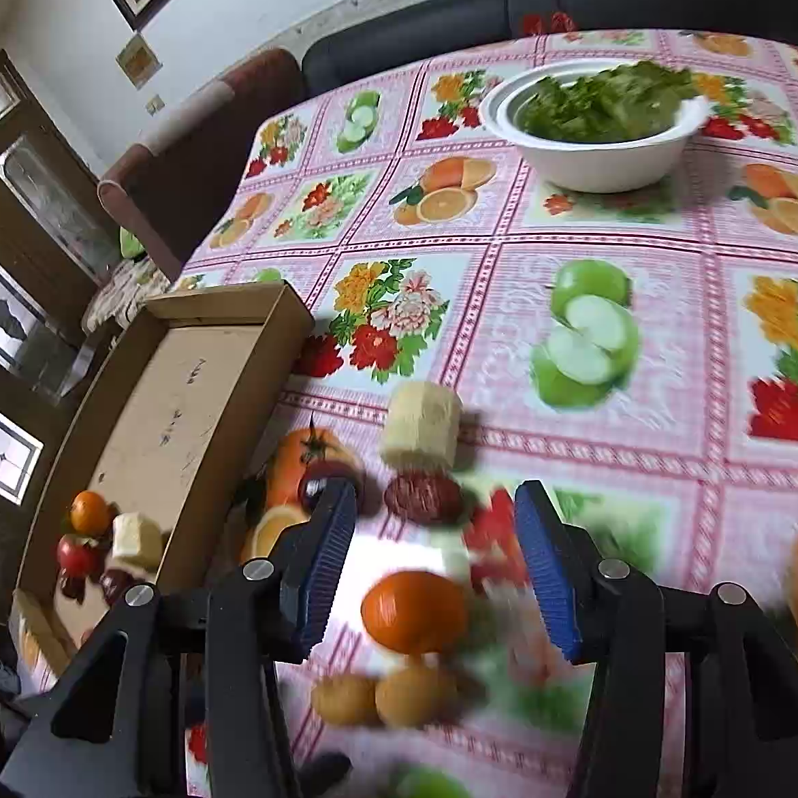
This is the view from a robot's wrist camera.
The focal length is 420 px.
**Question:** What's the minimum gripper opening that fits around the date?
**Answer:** about 2.2 cm

